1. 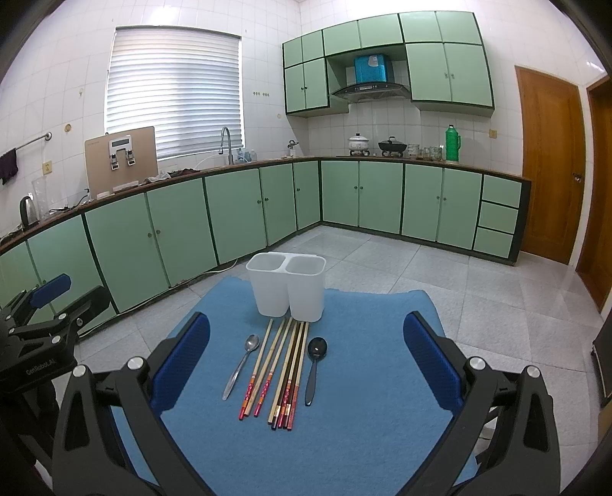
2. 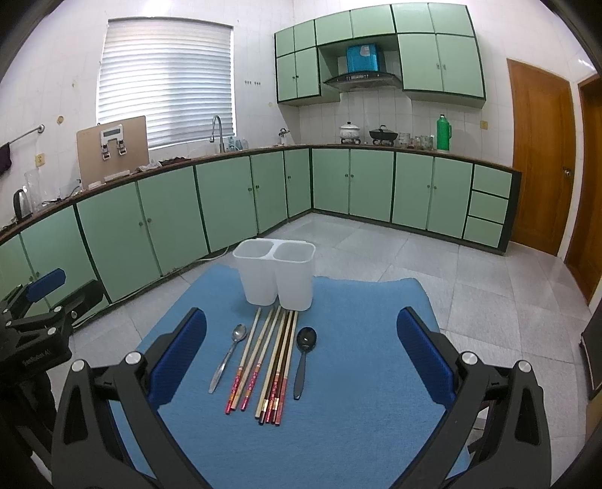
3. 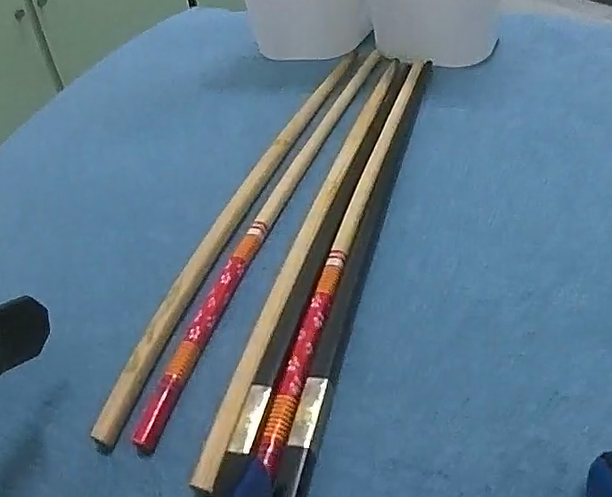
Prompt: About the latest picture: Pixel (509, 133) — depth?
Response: around 22.2 centimeters

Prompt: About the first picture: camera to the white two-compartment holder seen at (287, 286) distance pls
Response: around 44.6 centimeters

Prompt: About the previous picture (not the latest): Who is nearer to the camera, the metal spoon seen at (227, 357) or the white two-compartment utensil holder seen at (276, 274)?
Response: the metal spoon

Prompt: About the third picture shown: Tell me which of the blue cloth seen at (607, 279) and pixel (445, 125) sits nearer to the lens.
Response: the blue cloth seen at (607, 279)

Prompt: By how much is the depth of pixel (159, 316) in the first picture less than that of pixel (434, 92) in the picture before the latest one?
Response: 22.2 centimeters

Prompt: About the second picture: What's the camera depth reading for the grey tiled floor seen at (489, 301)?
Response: around 107.0 centimeters

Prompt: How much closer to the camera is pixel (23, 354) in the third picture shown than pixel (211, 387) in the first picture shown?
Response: 17.2 centimeters

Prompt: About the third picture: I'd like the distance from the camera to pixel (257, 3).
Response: around 29.8 centimeters

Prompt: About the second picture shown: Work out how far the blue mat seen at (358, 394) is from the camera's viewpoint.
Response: around 27.9 centimeters

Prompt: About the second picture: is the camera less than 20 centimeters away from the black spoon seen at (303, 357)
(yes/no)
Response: no

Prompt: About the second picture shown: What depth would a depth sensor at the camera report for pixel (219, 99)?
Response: around 191.1 centimeters

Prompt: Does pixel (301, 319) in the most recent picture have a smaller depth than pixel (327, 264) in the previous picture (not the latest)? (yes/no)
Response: yes

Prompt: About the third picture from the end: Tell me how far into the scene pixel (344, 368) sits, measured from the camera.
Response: around 36.0 centimeters

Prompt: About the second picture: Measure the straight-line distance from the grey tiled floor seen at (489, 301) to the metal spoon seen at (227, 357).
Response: around 150.2 centimeters

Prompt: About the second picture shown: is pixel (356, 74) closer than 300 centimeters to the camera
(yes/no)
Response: yes

